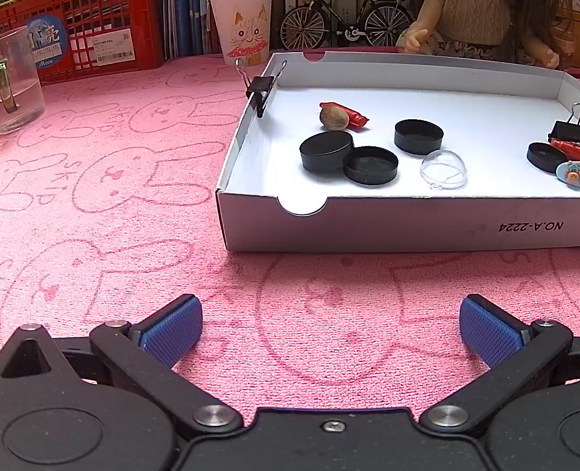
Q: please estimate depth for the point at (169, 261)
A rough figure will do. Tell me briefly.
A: Looks like 19cm.
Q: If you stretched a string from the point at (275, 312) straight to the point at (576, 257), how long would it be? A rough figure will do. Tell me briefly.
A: Somewhere around 16cm.
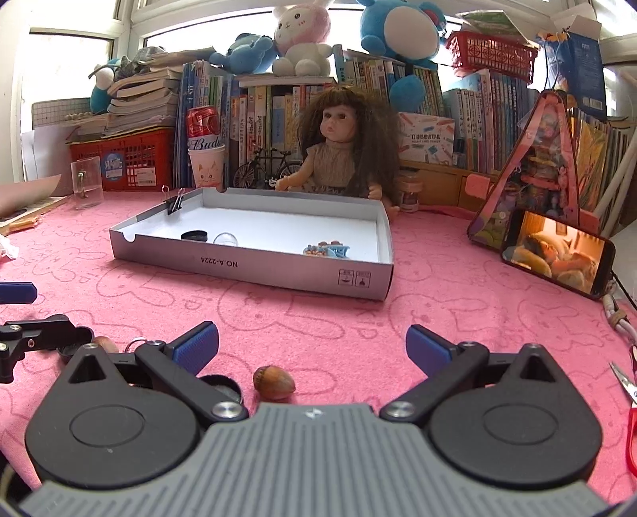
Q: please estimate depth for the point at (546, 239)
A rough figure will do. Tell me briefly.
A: Looks like 30cm.
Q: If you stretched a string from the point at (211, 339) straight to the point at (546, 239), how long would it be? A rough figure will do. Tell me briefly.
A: Somewhere around 40cm.
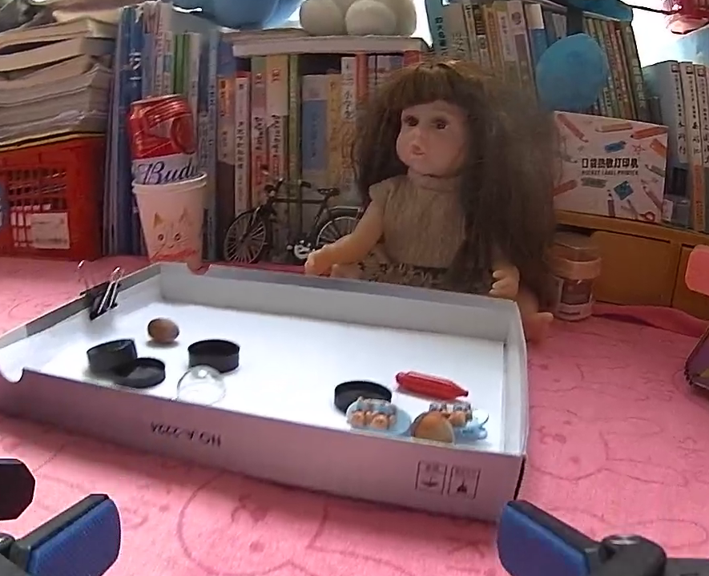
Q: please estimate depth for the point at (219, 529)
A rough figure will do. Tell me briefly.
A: Looks like 23cm.
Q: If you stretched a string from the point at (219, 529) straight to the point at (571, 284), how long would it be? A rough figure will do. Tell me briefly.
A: Somewhere around 39cm.
